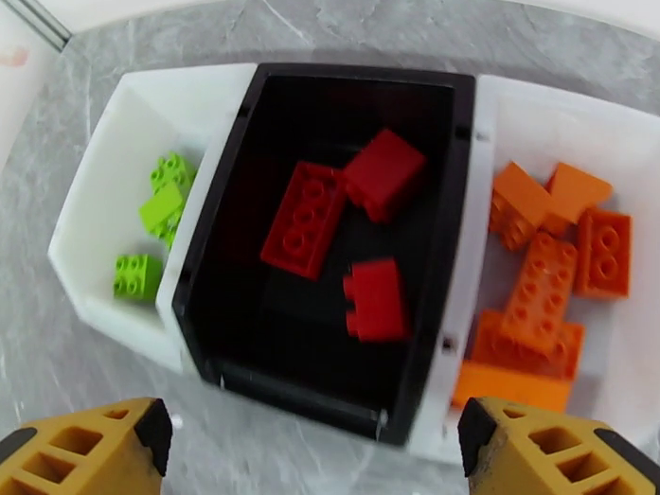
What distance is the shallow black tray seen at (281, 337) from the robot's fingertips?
approx 5.9 inches

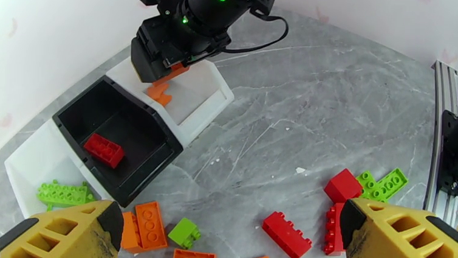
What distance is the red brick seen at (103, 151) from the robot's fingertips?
approx 12.7 inches

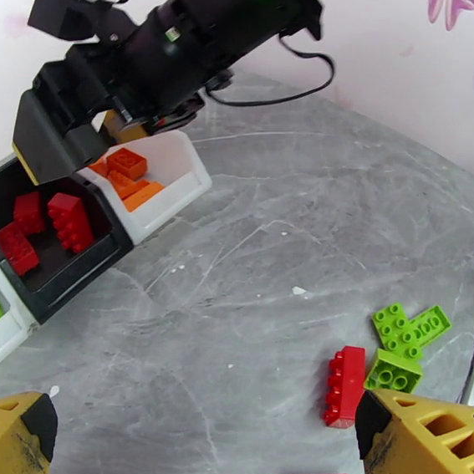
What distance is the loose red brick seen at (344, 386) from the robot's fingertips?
approx 7.7 inches

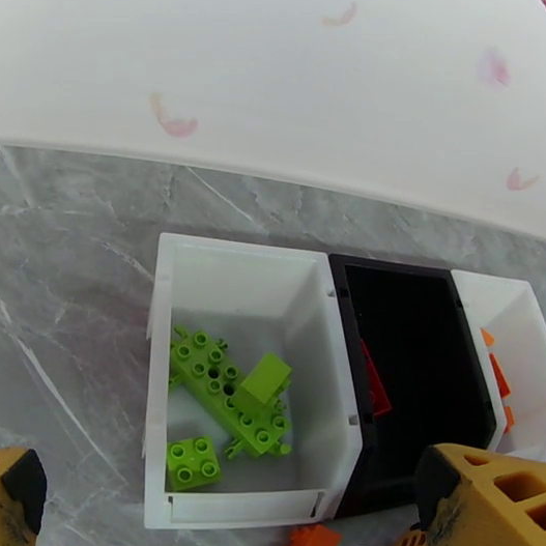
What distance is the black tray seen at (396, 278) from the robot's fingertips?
approx 10.6 inches

